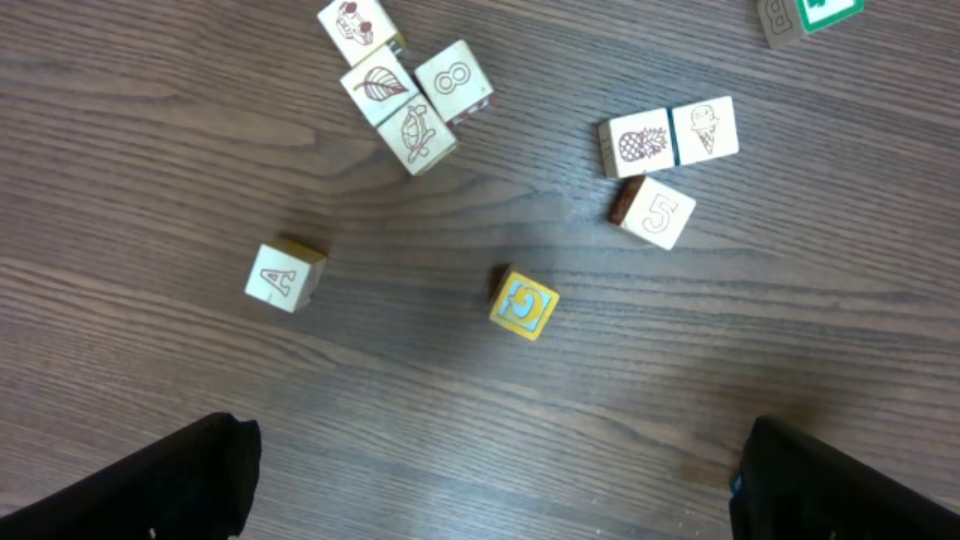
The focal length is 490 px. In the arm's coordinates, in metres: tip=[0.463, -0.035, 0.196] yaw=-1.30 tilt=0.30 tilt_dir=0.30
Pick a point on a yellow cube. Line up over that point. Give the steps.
Yellow cube: at (525, 300)
Going straight down, the gripper lands at: (483, 276)
Error right in the image ~ 0.023 m
Error up in the image ~ -0.007 m
Image right, in the arm's axes = (cos(yaw), sin(yaw)) = (cos(-1.30), sin(-1.30)) = (0.267, -0.964)
Image up, in the arm's axes = (-sin(yaw), cos(yaw)) = (0.964, 0.267)
Move = error right * image right + error up * image up = 0.023 * (0.267, -0.964) + (-0.007) * (0.964, 0.267) = (-0.001, -0.024) m
New position = tip + move = (0.463, -0.035) + (-0.001, -0.024) = (0.462, -0.059) m
Length of the move = sqrt((-0.001)**2 + (-0.024)**2) = 0.024 m
Lined up already (within 0.02 m)? 0.024 >= 0.02, so no
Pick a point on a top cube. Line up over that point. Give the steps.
Top cube: at (354, 32)
Going straight down, the gripper lands at: (483, 276)
Error right in the image ~ -0.066 m
Error up in the image ~ 0.129 m
Image right, in the arm's axes = (cos(yaw), sin(yaw)) = (cos(-1.30), sin(-1.30)) = (0.267, -0.964)
Image up, in the arm's axes = (-sin(yaw), cos(yaw)) = (0.964, 0.267)
Move = error right * image right + error up * image up = -0.066 * (0.267, -0.964) + 0.129 * (0.964, 0.267) = (0.107, 0.098) m
New position = tip + move = (0.463, -0.035) + (0.107, 0.098) = (0.570, 0.063) m
Length of the move = sqrt(0.107**2 + 0.098**2) = 0.145 m
Lined up already (within 0.02 m)? 0.145 >= 0.02, so no
